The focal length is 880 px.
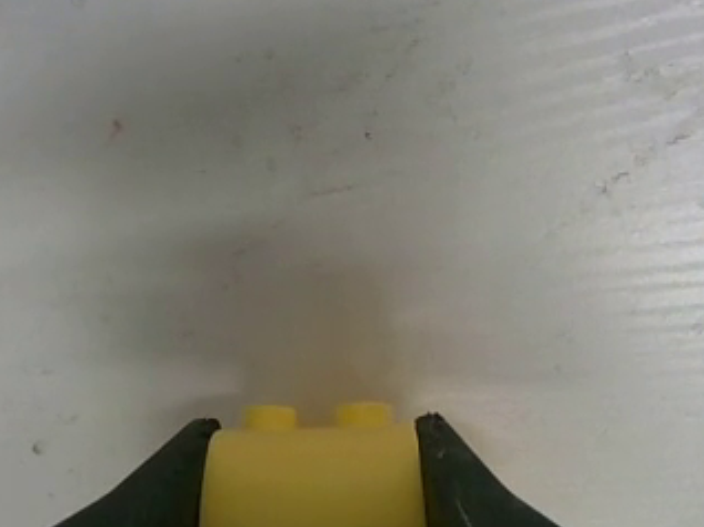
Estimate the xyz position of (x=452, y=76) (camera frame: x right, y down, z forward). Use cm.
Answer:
(1.6, -3.0, 14.5)

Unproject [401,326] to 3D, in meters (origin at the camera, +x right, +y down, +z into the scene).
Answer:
(0.009, 0.012, 0.162)

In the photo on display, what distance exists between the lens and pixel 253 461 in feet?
0.422

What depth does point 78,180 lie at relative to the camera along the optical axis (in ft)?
0.520

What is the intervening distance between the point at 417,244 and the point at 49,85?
0.069 metres

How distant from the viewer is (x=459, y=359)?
16.3 cm

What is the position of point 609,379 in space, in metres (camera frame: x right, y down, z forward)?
(0.048, 0.022, 0.161)

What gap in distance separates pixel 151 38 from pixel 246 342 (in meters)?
0.057

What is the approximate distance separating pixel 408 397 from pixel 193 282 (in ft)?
0.152

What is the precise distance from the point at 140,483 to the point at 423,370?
0.069m

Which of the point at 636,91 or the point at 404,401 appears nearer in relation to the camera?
the point at 636,91

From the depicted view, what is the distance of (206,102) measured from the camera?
15.1cm

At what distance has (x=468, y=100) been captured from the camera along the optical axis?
14.6 cm

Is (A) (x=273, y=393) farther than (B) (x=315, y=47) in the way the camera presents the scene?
Yes

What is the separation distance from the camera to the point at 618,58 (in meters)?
0.141

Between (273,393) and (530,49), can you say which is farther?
(273,393)

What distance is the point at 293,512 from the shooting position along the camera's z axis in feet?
0.413

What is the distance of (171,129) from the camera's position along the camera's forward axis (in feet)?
0.502

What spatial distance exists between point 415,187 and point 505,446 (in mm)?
55

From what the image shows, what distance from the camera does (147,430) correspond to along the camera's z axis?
6.96 inches

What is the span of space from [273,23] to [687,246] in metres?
0.079
